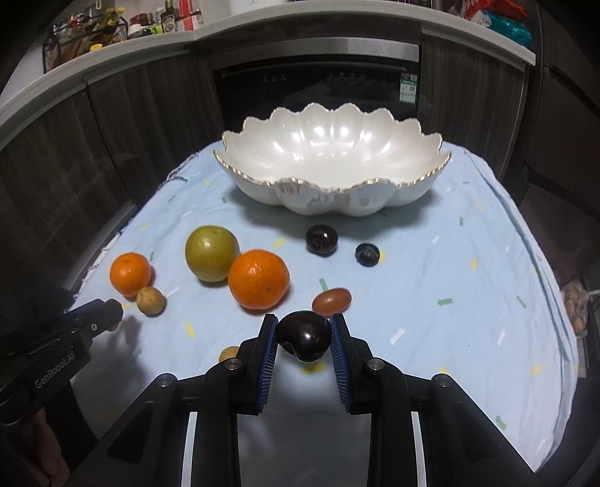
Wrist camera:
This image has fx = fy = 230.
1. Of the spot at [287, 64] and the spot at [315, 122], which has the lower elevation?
The one that's lower is the spot at [315, 122].
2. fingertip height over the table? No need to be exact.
The tool tip's height over the table is 3 cm.
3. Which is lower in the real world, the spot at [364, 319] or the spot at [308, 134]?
The one that's lower is the spot at [364, 319].
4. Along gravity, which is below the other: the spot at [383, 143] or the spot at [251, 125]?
The one that's lower is the spot at [383, 143].
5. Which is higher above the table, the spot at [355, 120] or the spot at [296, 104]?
Of the spot at [355, 120] and the spot at [296, 104], the spot at [355, 120] is higher.
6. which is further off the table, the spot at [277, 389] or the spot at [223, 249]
Of the spot at [277, 389] and the spot at [223, 249], the spot at [223, 249] is higher.
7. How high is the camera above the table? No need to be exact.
The lens's height over the table is 15 cm.
